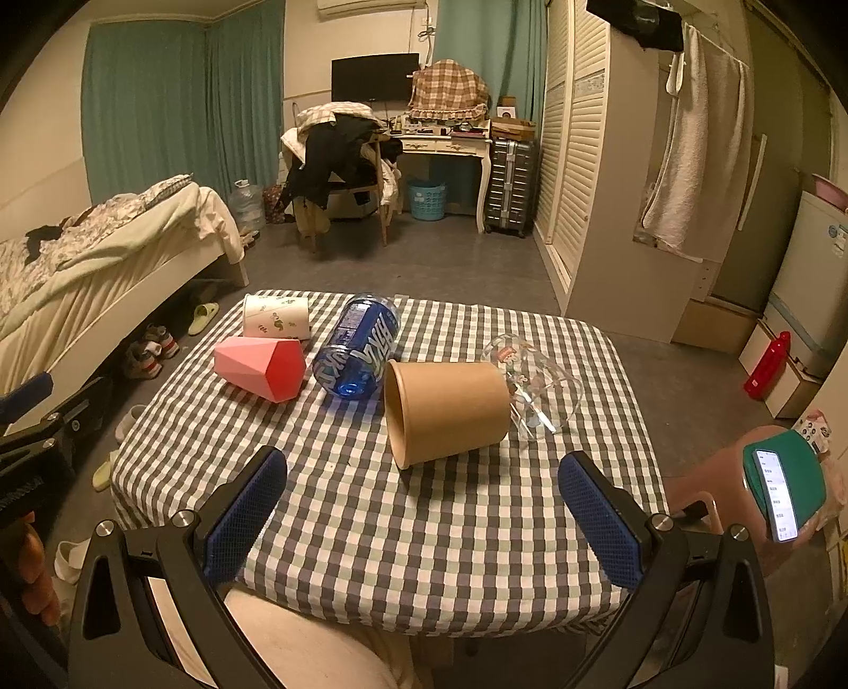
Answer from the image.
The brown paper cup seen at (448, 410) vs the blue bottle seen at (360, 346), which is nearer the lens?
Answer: The brown paper cup.
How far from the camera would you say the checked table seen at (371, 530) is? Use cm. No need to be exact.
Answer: 22 cm.
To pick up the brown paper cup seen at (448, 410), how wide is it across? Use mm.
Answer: 74 mm.
